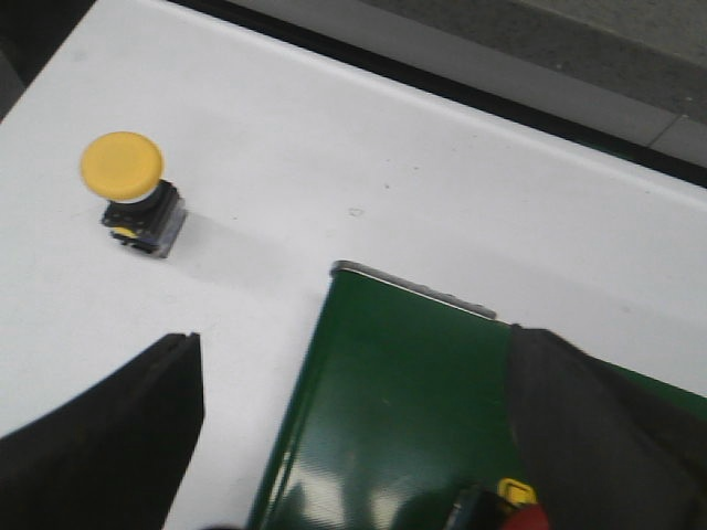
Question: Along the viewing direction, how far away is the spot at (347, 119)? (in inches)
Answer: 15.1

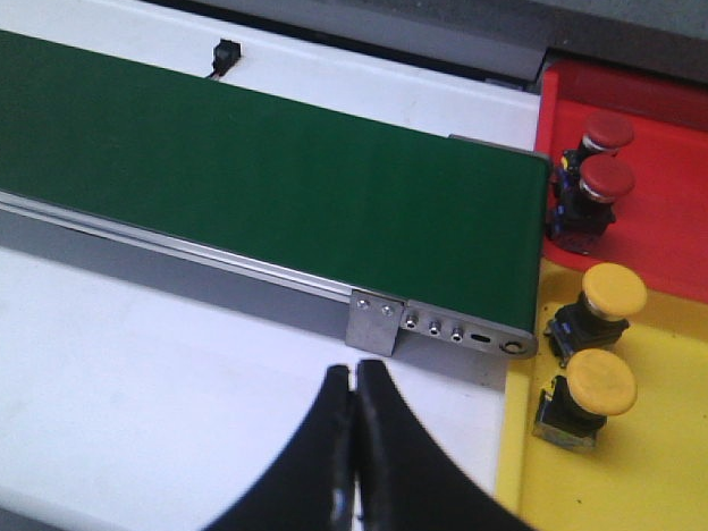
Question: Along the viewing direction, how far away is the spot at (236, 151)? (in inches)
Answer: 15.5

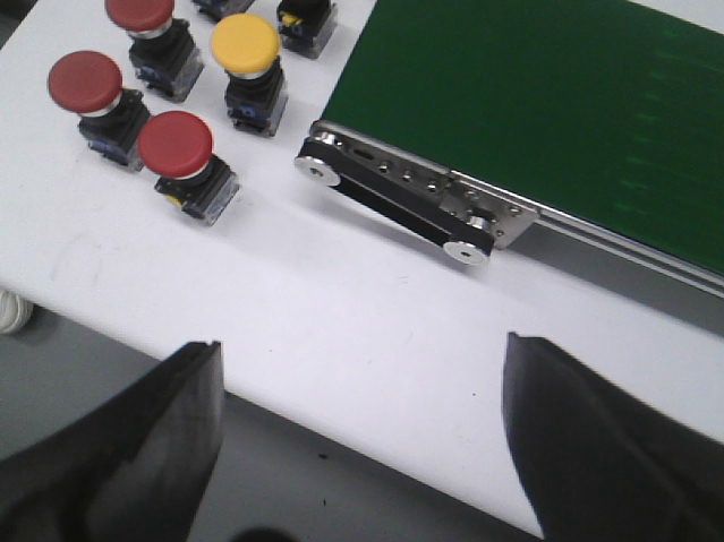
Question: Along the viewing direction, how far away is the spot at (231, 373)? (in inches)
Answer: 12.9

